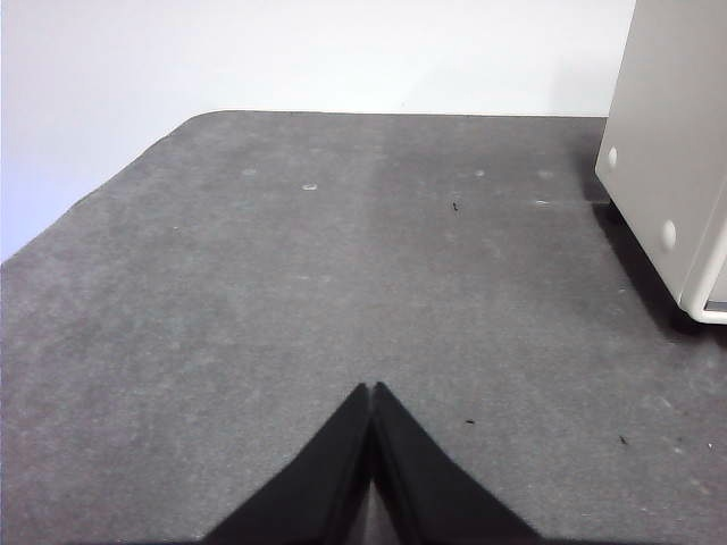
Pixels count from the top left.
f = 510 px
deeper object, the spot at pixel (327, 474) vs the spot at pixel (524, 303) = the spot at pixel (524, 303)
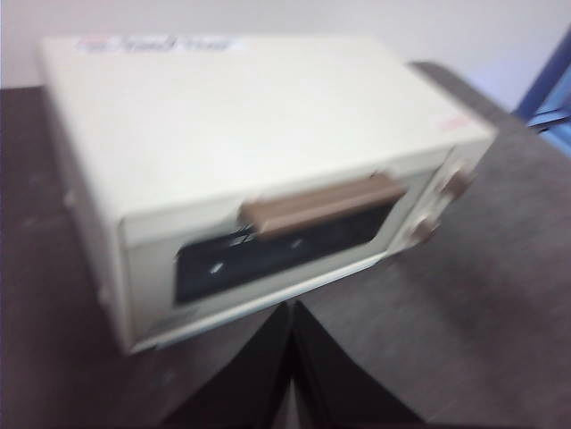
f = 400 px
deeper object, the spot at pixel (152, 56) vs the oven near (268, 152) = the spot at pixel (152, 56)
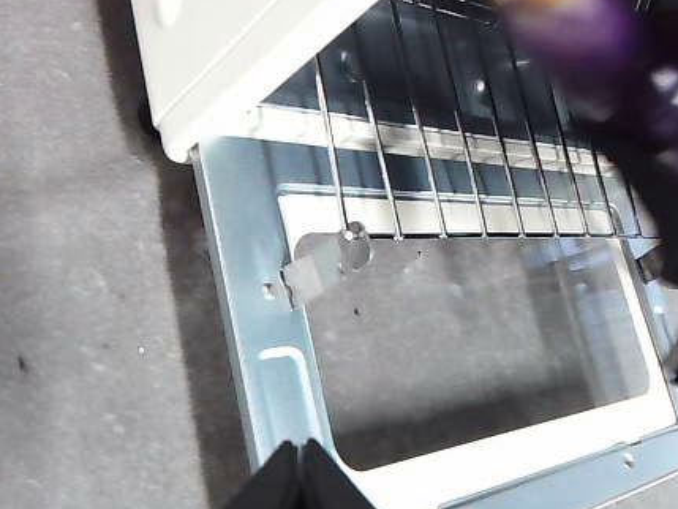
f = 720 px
deeper object, the spot at pixel (538, 362) vs the spot at pixel (100, 141) = the spot at pixel (538, 362)
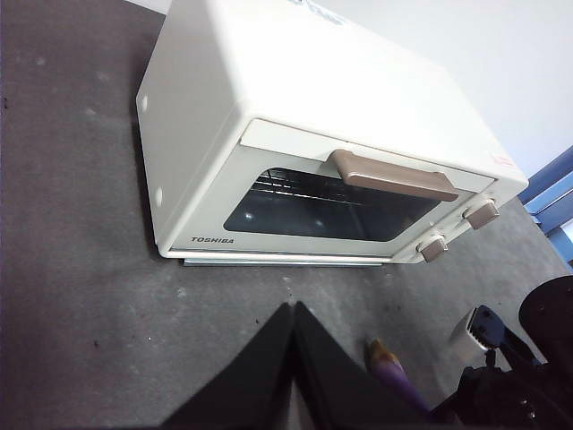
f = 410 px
deeper object, the oven near (295, 107) vs the spot at pixel (22, 281) = the spot at pixel (22, 281)
